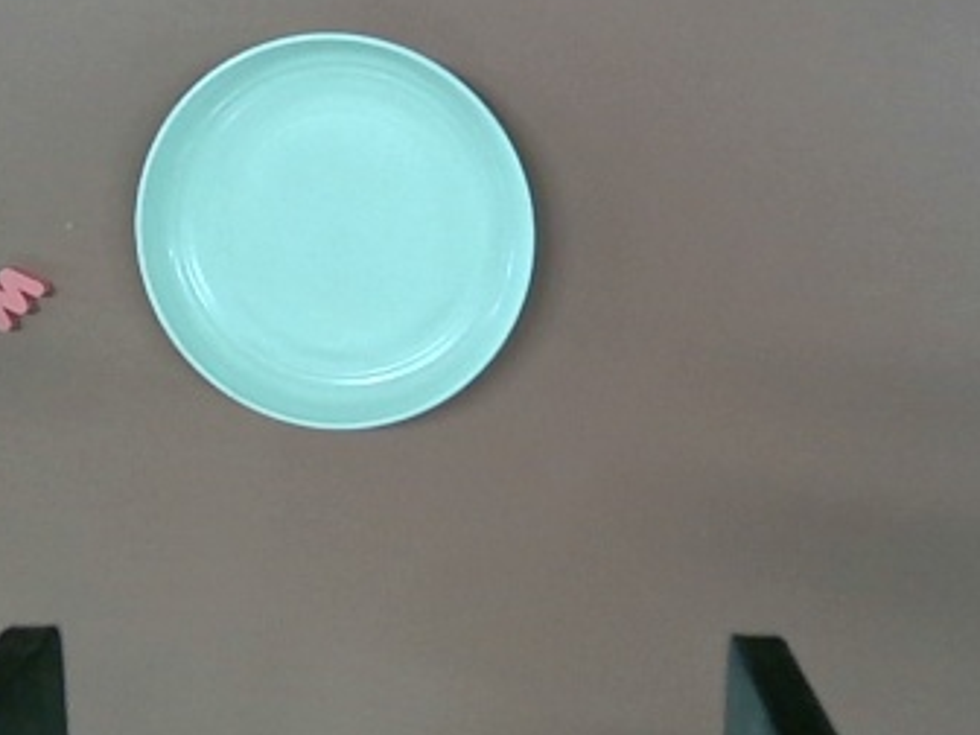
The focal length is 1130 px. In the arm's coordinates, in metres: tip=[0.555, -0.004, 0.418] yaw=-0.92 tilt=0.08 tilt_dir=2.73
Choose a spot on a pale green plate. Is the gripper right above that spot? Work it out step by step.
Pale green plate: pixel (333, 199)
Spot straight below the gripper: (508, 244)
Error right in the image ≈ -0.088 m
Error up in the image ≈ 0.021 m
Image right, in the arm's axes = (cos(yaw), sin(yaw)) = (cos(-0.92), sin(-0.92)) = (0.606, -0.796)
Image up, in the arm's axes = (-sin(yaw), cos(yaw)) = (0.796, 0.606)
Move = error right · image right + error up · image up = -0.088 · (0.606, -0.796) + 0.021 · (0.796, 0.606) = (-0.037, 0.083) m
New position = tip + move = (0.555, -0.004) + (-0.037, 0.083) = (0.518, 0.079) m
Distance to move = √((-0.037)² + 0.083²) = 0.091 m
Lined up (within 0.02 m)? 0.091 ≥ 0.02, so no
